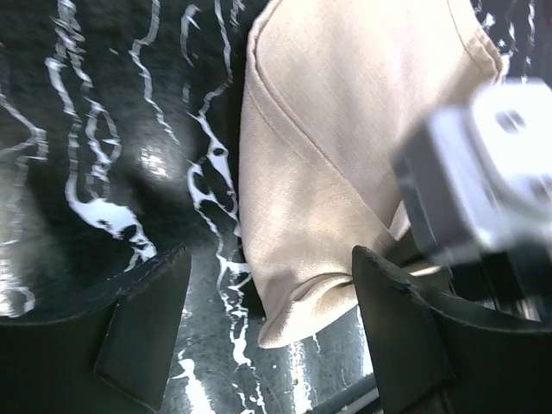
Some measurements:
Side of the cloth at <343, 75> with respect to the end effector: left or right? right
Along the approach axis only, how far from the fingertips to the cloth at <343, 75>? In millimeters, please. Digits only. 121
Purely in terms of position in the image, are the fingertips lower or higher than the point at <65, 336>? higher
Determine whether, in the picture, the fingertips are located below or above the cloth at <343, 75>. below
